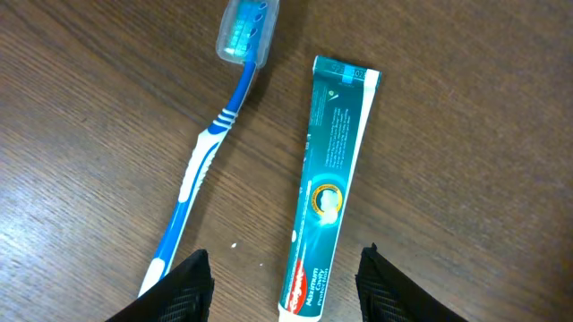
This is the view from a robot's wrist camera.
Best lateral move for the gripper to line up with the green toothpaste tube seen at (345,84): right.
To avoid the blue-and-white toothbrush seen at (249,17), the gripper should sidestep right.
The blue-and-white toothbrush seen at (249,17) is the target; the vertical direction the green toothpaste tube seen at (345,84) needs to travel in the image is up.
